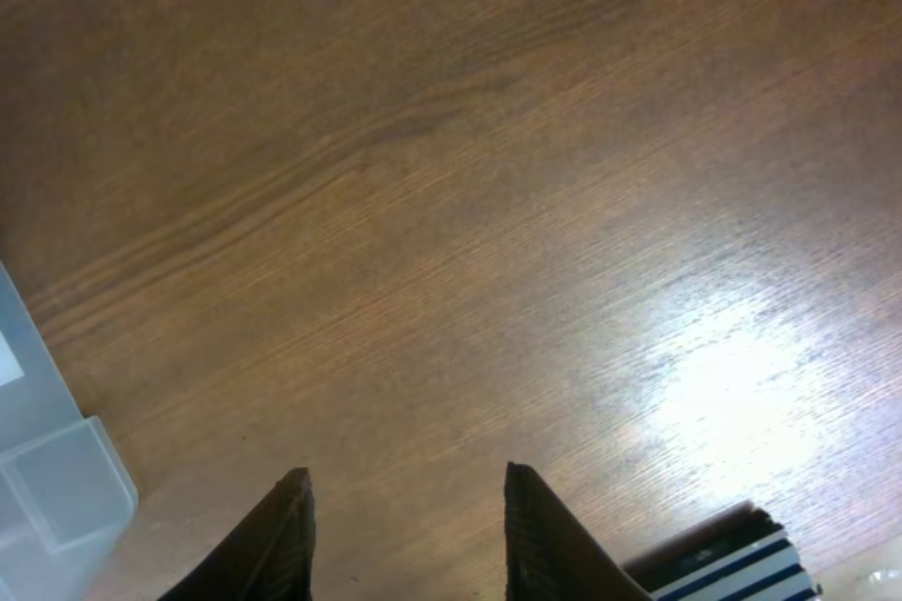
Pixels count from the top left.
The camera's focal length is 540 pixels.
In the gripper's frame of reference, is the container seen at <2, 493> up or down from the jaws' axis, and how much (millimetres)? 191 mm down
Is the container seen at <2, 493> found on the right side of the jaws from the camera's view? No
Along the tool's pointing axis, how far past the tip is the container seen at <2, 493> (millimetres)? 193 mm
